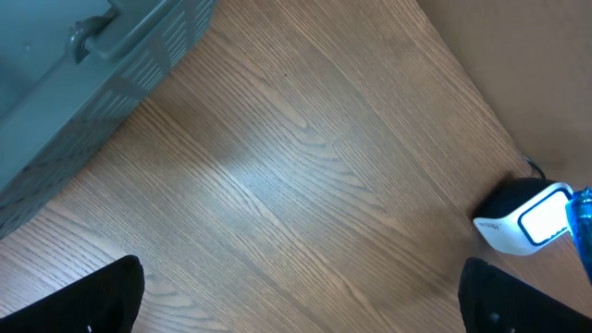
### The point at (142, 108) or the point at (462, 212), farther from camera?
The point at (462, 212), by depth.

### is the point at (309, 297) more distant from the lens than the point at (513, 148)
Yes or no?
No

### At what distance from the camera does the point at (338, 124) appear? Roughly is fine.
Looks like 17in.

